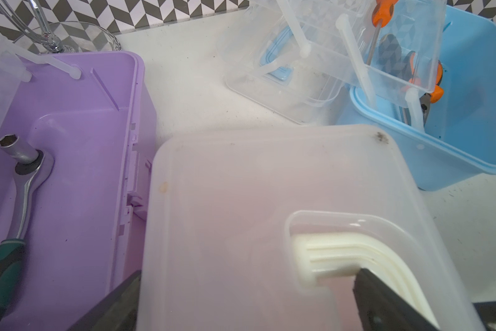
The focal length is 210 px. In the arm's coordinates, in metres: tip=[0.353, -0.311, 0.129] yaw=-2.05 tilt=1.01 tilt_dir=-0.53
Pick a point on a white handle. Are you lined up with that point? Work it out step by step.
White handle: at (345, 248)
Going straight down, the gripper lands at: (225, 278)
Offset right in the picture ≈ 0.048 m
Offset up in the picture ≈ 0.008 m
Picture right, in the arm's axes = (cos(yaw), sin(yaw)) = (cos(-2.05), sin(-2.05)) = (-0.461, -0.887)
Picture up, in the arm's axes = (-sin(yaw), cos(yaw)) = (0.887, -0.461)
Move = offset right × picture right + offset up × picture up = 0.048 × (-0.461, -0.887) + 0.008 × (0.887, -0.461) = (-0.015, -0.046) m
Goal = tip + move = (0.353, -0.311) + (-0.015, -0.046) = (0.338, -0.357) m
Length of the move = √((-0.015)² + (-0.046)²) = 0.048 m
Lined up (within 0.02 m)? 0.048 ≥ 0.02, so no
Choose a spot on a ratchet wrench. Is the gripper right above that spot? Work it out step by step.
Ratchet wrench: at (22, 176)
Going straight down, the gripper lands at: (225, 278)
Offset right in the picture ≈ -0.211 m
Offset up in the picture ≈ 0.085 m
Picture right, in the arm's axes = (cos(yaw), sin(yaw)) = (cos(-2.05), sin(-2.05)) = (-0.461, -0.887)
Picture up, in the arm's axes = (-sin(yaw), cos(yaw)) = (0.887, -0.461)
Move = offset right × picture right + offset up × picture up = -0.211 × (-0.461, -0.887) + 0.085 × (0.887, -0.461) = (0.173, 0.148) m
Goal = tip + move = (0.353, -0.311) + (0.173, 0.148) = (0.526, -0.163) m
Length of the move = √(0.173² + 0.148²) = 0.228 m
Lined up (within 0.02 m)? 0.228 ≥ 0.02, so no
